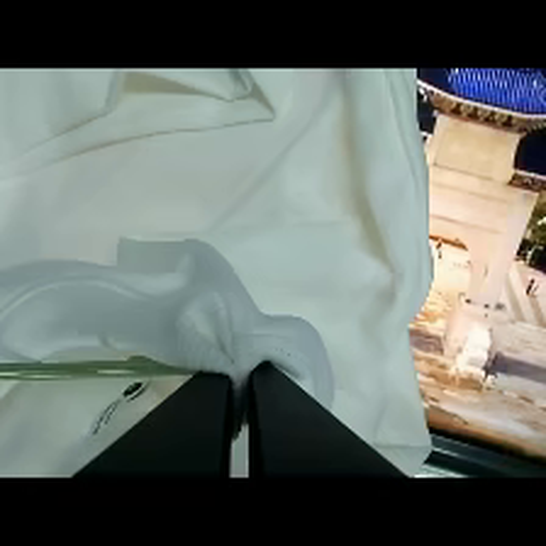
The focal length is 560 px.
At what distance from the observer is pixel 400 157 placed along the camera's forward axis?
0.945 feet

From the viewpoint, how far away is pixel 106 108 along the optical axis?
386 mm

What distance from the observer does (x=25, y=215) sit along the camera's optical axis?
40.1 centimetres

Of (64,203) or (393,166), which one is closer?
(393,166)

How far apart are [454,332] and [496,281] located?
0.141 ft

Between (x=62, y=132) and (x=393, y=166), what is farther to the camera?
(x=62, y=132)

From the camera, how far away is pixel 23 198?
0.403 m

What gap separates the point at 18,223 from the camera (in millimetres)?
401

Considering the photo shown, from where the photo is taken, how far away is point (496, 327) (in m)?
0.378

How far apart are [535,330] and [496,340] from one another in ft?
0.081

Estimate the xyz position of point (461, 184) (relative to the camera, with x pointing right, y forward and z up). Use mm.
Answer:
(144, 359, 76)

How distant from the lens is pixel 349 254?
0.311m

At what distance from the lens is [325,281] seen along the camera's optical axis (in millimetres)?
313

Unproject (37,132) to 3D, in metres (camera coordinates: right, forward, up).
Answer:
(-0.143, 0.401, 0.122)

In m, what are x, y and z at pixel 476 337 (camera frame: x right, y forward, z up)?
(0.164, 0.381, -0.024)

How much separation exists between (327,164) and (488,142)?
0.392ft

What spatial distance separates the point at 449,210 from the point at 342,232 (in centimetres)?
9.9

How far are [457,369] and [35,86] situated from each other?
1.166 ft

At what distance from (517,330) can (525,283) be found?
0.105 feet

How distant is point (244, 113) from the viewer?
0.356 metres
